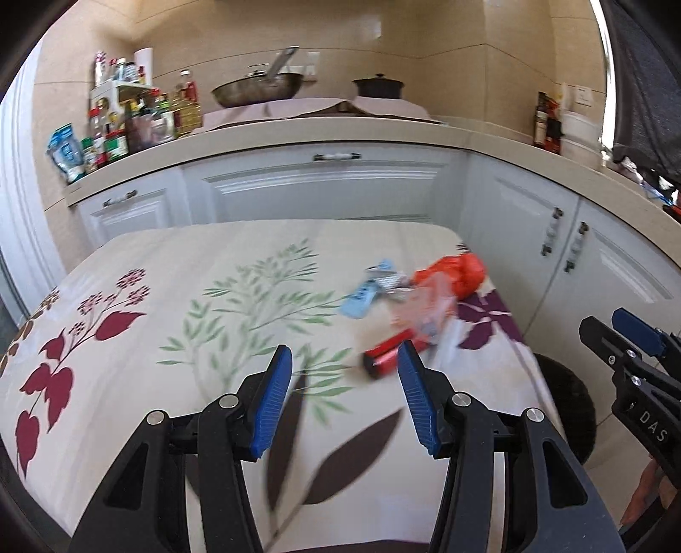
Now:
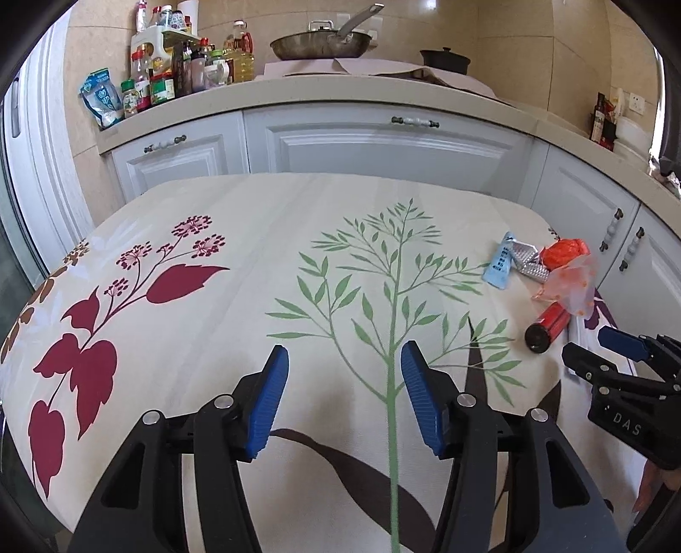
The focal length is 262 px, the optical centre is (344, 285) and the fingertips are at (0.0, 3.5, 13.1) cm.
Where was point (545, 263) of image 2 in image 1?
[413, 286]
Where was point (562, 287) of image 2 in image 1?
[412, 311]
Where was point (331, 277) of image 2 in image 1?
[207, 318]
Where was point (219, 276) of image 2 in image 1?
[139, 320]
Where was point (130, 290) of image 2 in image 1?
[85, 331]
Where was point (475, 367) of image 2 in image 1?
[298, 392]
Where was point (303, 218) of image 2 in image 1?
[206, 269]
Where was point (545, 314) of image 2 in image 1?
[386, 342]
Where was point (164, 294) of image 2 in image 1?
[105, 334]
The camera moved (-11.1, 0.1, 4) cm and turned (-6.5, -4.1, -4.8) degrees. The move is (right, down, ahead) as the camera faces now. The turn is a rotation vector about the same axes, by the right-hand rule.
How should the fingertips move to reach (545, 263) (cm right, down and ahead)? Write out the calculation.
Match in image 1: (413, 286)
Lens distortion: too large to triangulate
Depth ≈ 19.9 cm
Right of the camera ≈ 19.6 cm
Down from the camera ≈ -2.2 cm
From the fingertips = (right, down, depth) − fingertips = (19.6, -2.2, 19.9) − (0.0, 3.5, 13.1) = (19.6, -5.7, 6.8) cm
Between the fingers? no
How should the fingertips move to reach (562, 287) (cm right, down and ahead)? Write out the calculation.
Match in image 1: (412, 311)
Lens distortion: too large to triangulate
Depth ≈ 15.9 cm
Right of the camera ≈ 17.8 cm
Down from the camera ≈ 0.1 cm
From the fingertips = (right, down, depth) − fingertips = (17.8, 0.1, 15.9) − (0.0, 3.5, 13.1) = (17.8, -3.4, 2.8) cm
Between the fingers? no
